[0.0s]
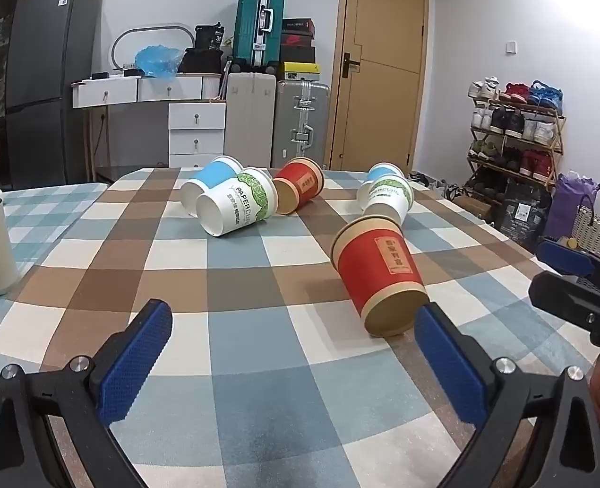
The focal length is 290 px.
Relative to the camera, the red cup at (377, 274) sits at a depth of 0.208m.
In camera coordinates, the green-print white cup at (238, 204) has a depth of 0.328m.
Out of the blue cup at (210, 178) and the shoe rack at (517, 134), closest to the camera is the blue cup.
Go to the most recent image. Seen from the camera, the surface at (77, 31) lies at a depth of 1.060m.
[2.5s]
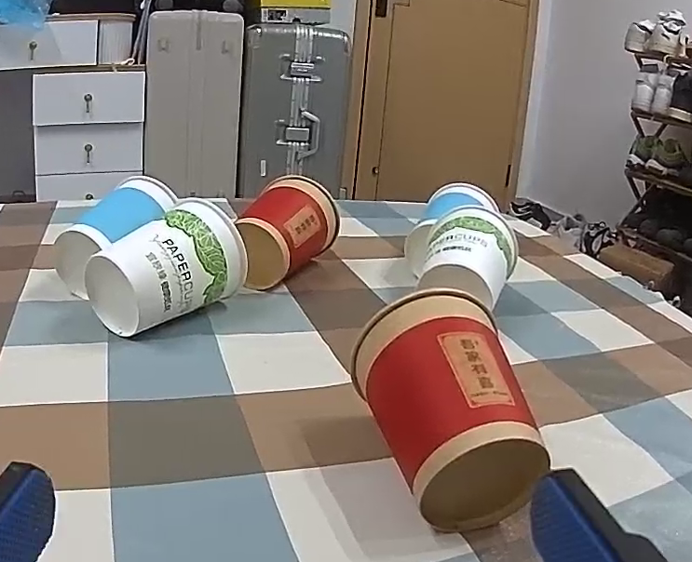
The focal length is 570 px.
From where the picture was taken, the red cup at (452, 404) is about 0.205m away.
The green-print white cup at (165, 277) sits 0.319m from the camera.
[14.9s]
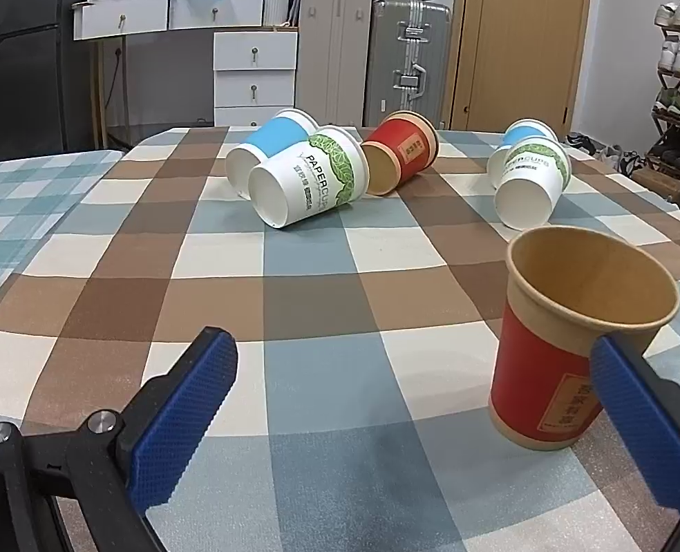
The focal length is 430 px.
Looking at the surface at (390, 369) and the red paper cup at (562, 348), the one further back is the surface at (390, 369).
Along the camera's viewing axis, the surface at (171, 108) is 1.950m out.
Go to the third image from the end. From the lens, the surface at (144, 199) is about 0.420m away.
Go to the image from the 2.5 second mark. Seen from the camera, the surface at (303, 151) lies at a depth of 1.828m.
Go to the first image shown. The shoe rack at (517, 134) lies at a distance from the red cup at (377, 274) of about 1.785m.
